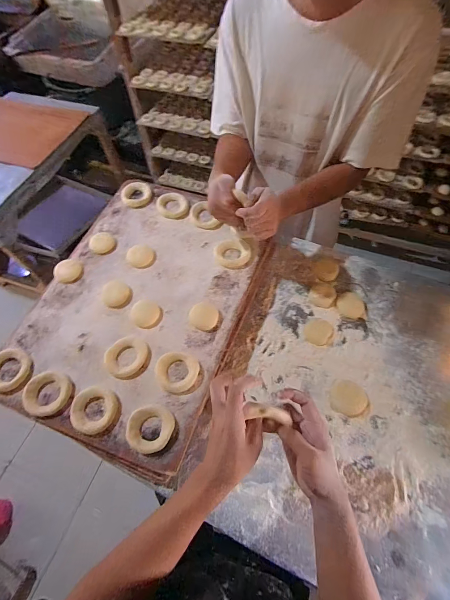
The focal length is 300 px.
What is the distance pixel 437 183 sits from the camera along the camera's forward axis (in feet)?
4.527

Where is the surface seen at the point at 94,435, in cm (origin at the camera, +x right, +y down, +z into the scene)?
(-22.5, 23.4, 50.9)

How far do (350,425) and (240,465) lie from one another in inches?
11.01

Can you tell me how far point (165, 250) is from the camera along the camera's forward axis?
698mm

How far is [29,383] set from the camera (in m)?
0.546

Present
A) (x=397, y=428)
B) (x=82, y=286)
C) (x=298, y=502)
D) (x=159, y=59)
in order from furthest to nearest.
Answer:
(x=159, y=59) → (x=82, y=286) → (x=397, y=428) → (x=298, y=502)

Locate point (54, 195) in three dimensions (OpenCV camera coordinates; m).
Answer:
(-1.148, -0.708, 1.992)

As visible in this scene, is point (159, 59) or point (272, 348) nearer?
point (272, 348)

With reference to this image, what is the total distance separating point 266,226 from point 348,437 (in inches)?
16.73

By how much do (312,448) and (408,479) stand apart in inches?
10.64

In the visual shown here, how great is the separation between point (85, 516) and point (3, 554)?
1.065 ft

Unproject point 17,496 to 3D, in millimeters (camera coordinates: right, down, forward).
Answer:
(-915, 867, 1303)

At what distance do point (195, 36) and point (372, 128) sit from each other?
3.387 ft

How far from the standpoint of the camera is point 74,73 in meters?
1.632

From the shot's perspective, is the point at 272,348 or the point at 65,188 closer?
the point at 272,348

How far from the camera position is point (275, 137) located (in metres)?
0.699

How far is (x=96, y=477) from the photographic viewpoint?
1.336 metres

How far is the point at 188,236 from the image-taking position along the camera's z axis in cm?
71.1

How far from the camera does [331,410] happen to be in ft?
1.858

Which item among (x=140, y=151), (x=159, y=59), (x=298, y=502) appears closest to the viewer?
(x=298, y=502)

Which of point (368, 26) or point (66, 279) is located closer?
point (368, 26)

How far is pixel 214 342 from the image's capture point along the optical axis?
1.920 feet

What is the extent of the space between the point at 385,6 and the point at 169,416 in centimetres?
79.1
